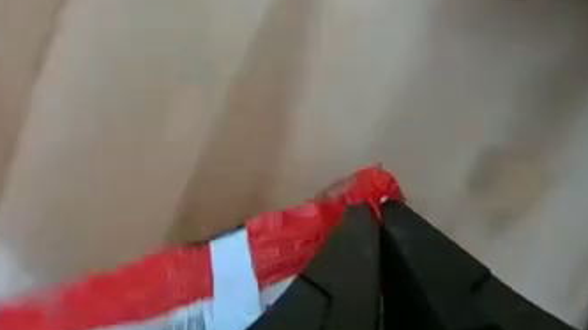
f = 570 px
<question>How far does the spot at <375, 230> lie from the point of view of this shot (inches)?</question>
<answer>4 in or so.</answer>
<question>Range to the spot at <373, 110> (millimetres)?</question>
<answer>I'd estimate 171 mm.</answer>
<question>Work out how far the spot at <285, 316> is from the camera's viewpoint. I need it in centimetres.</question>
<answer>Roughly 7 cm from the viewpoint.</answer>
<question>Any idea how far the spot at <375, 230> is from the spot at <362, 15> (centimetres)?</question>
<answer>About 9 cm.</answer>
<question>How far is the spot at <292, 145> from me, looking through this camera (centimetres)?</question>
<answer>About 17 cm from the camera.</answer>
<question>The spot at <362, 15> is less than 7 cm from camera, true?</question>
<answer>no</answer>
